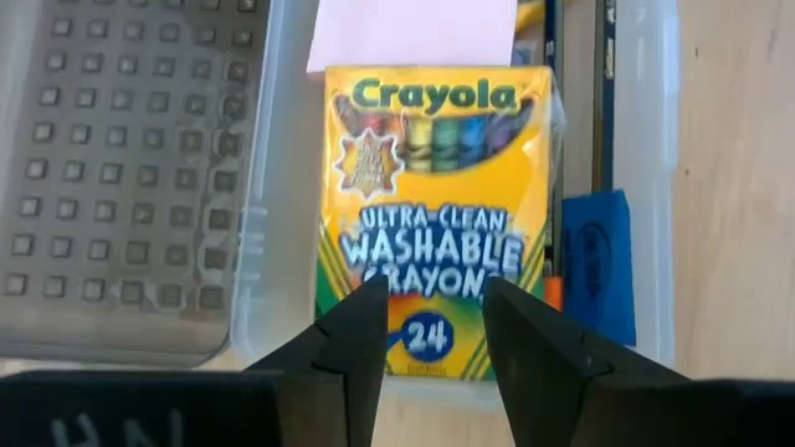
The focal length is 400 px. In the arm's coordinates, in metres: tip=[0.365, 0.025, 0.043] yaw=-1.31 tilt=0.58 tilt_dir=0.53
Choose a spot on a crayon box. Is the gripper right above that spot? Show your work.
Crayon box: at (432, 217)
Spot straight below the gripper: (441, 298)
Offset right in the image ≈ -0.002 m
Offset up in the image ≈ 0.024 m
Image right, in the arm's axes = (cos(yaw), sin(yaw)) = (cos(-1.31), sin(-1.31)) = (0.258, -0.966)
Image up, in the arm's axes = (-sin(yaw), cos(yaw)) = (0.966, 0.258)
Move = offset right * image right + offset up * image up = -0.002 * (0.258, -0.966) + 0.024 * (0.966, 0.258) = (0.023, 0.008) m
New position = tip + move = (0.365, 0.025) + (0.023, 0.008) = (0.388, 0.033) m
Length of the move = sqrt(0.023^2 + 0.008^2) = 0.024 m
Lined up (within 0.02 m)? 0.024 >= 0.02, so no
